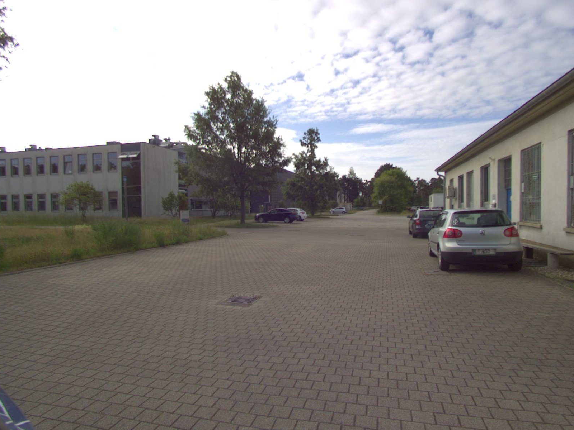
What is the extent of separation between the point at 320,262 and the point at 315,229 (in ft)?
51.9

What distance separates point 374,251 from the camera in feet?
41.0

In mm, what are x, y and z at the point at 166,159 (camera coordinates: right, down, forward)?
(-13283, -5967, 38964)

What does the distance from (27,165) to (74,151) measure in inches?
270

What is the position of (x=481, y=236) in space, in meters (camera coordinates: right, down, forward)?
(4.32, 0.46, 8.08)

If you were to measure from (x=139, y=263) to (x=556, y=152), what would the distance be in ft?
37.1

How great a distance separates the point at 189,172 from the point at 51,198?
2130cm

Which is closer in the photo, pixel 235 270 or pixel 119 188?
pixel 235 270

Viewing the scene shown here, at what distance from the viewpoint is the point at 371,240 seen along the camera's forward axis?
659 inches

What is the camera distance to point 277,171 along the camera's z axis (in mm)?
29776

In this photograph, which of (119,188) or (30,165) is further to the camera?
(30,165)

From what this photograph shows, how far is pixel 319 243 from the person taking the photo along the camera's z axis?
1508 cm

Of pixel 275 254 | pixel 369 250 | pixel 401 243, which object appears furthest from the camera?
pixel 401 243

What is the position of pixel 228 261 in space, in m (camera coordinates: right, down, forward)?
(-1.72, 1.32, 10.44)

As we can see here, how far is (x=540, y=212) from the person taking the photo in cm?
1048

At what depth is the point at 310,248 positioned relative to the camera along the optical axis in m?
13.3

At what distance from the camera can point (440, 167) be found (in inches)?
972

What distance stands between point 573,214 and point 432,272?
11.6 feet

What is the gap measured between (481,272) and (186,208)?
1227 inches

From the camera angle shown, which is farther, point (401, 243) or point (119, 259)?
point (401, 243)

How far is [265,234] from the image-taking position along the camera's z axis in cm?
2128

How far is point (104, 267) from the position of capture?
919cm

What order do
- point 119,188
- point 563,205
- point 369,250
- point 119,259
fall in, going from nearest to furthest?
point 563,205 < point 119,259 < point 369,250 < point 119,188
